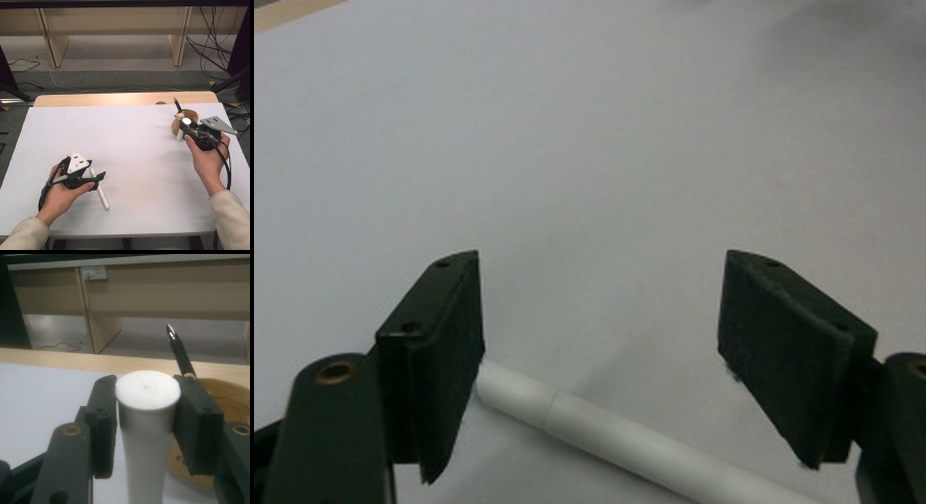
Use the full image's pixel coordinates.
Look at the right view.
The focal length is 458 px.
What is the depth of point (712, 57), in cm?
27.0
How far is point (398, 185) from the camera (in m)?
0.210
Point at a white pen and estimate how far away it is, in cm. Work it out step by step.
Location: (624, 435)
Opposite edges: (633, 473), (652, 429)
Span in the image = √((652 − 633)² + (473 − 429)²) = 48 px
Physical span ≈ 1.3 cm
Depth = focal length × physical span / span in the image = 458 × 1.3 / 48 = 12.4 cm
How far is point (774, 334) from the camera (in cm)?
8.3
